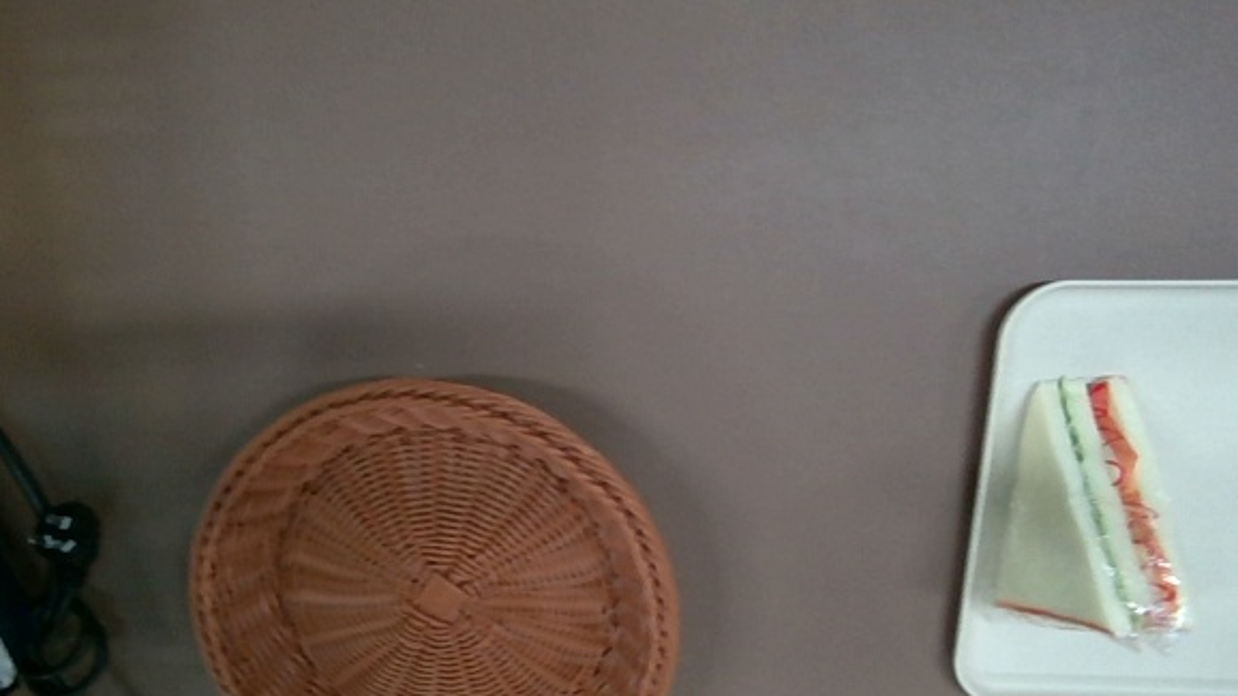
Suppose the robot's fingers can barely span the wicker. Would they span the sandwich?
yes

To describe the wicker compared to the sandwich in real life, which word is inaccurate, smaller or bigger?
smaller

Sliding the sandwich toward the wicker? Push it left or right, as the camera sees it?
left

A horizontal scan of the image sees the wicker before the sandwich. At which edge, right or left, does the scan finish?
right

